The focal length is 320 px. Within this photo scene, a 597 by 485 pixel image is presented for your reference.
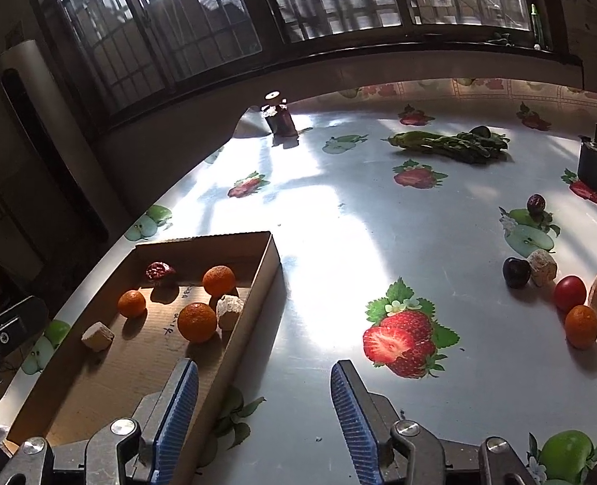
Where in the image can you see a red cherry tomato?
(569, 290)

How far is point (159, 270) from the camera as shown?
340 millimetres

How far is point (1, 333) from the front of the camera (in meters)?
0.087

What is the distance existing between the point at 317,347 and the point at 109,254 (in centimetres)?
35.3

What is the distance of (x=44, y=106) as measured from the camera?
1291 mm

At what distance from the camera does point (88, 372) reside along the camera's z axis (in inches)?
10.40

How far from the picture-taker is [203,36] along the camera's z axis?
4.684 ft

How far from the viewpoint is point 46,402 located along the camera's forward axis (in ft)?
0.727

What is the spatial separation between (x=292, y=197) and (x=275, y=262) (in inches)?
5.98

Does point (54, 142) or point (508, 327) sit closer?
point (508, 327)

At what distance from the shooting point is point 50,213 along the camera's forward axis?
5.040ft

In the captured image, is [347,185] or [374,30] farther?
[374,30]

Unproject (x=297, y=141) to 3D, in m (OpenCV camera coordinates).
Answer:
(0.001, -0.208, 0.633)

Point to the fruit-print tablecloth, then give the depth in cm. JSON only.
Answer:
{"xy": [319, 215], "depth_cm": 38.9}

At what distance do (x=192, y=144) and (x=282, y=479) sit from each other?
5.660 feet

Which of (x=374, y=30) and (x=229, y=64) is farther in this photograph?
(x=229, y=64)

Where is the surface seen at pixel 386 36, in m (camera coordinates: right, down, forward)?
(0.404, -0.902, 1.138)

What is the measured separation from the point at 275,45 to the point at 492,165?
4.244ft

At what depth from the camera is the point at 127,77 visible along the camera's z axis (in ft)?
5.513

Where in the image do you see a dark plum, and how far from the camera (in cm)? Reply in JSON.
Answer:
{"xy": [516, 271], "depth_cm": 22.4}
